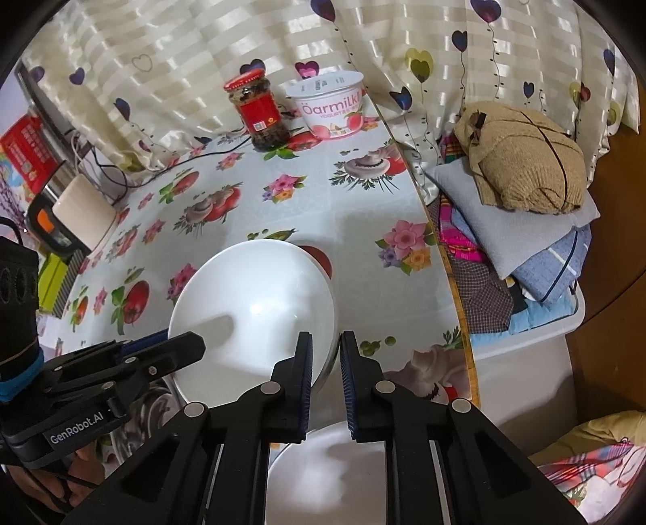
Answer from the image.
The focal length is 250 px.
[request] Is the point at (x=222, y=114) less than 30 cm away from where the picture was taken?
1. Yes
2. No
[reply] 2. No
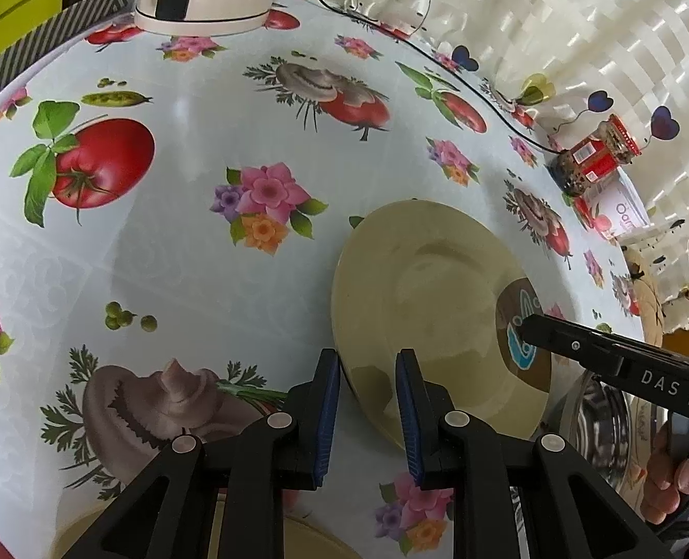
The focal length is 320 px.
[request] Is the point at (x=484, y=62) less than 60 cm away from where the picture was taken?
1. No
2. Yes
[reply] 2. Yes
